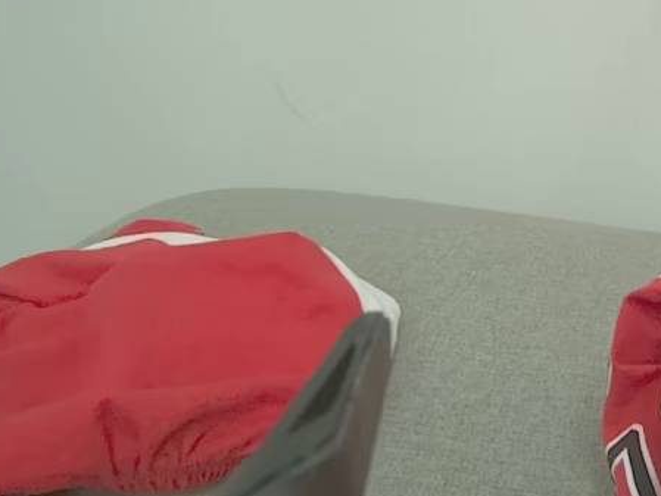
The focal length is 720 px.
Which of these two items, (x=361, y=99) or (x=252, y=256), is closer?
(x=252, y=256)

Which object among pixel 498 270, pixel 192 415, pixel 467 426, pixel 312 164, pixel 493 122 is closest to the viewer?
pixel 192 415

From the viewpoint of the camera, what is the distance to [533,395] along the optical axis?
0.912 feet

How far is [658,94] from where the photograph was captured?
54.9 cm

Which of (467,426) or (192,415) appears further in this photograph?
(467,426)

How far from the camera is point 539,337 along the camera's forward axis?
0.32 metres

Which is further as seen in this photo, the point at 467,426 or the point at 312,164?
the point at 312,164

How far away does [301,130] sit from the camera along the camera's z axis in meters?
0.68

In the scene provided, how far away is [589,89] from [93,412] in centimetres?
47.8

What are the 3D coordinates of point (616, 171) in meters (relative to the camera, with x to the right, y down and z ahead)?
(0.243, -0.069, 0.585)

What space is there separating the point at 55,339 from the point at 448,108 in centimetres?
41.6

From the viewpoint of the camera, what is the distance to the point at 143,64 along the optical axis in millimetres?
715

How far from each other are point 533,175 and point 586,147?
53mm

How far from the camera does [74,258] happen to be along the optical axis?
0.34 m

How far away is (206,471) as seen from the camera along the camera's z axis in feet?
0.81

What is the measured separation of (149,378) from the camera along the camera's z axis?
0.818 feet

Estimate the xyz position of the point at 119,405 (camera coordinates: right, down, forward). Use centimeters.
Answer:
(-6.1, 4.8, 23.0)

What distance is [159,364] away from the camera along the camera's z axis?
0.842ft

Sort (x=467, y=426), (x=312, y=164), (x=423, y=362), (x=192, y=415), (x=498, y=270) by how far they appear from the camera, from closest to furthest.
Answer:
(x=192, y=415) < (x=467, y=426) < (x=423, y=362) < (x=498, y=270) < (x=312, y=164)

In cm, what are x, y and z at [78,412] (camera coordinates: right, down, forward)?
(-7.2, 4.9, 22.8)

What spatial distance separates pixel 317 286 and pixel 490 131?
1.182 ft

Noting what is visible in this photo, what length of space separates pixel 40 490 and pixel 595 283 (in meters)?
0.26

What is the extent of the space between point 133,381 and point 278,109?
1.529ft
